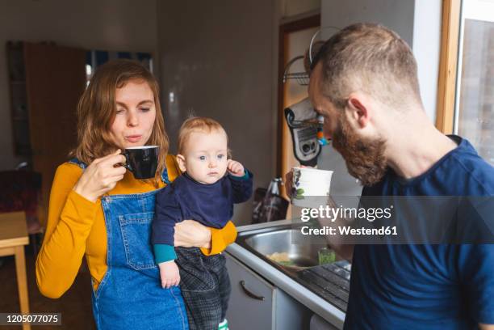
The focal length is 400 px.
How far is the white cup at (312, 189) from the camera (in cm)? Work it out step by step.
Edge pixels: (291, 185), (330, 185)
True size ≈ 11.9 cm
Apparent size = 330 - 291 = 39 px
Distance from the camera = focal length · true size / apparent size = 400 · 11.9 / 39 = 122.1 cm
